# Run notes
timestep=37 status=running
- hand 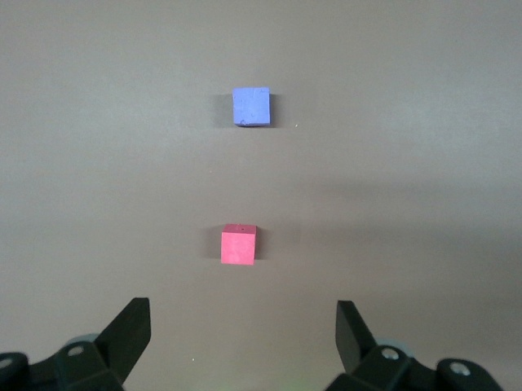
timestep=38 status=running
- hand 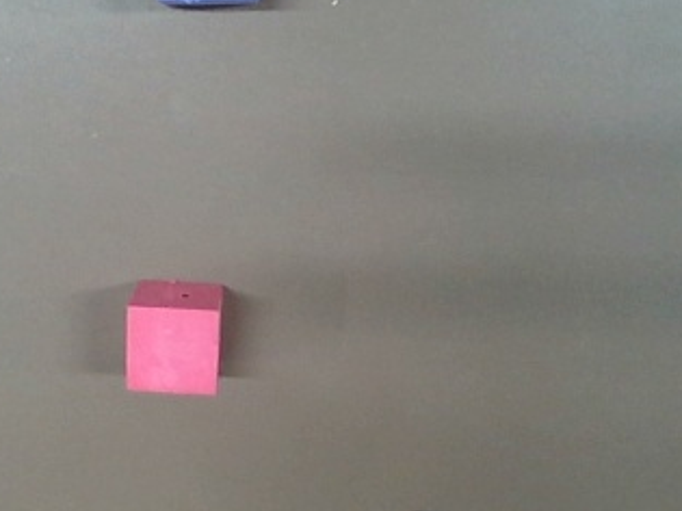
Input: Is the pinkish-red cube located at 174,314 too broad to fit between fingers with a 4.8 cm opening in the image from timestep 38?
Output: Yes.
